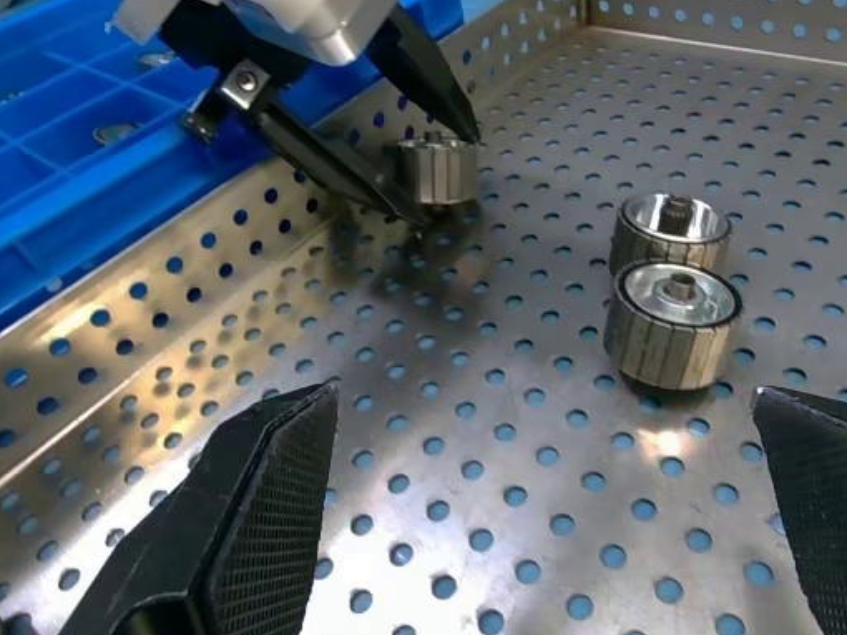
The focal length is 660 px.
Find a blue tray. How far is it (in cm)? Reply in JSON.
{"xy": [42, 200], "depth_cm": 20.4}
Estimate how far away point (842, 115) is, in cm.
26.6
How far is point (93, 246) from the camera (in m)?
0.214
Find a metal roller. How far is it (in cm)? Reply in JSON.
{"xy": [673, 311], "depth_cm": 17.3}
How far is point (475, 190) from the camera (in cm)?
25.6
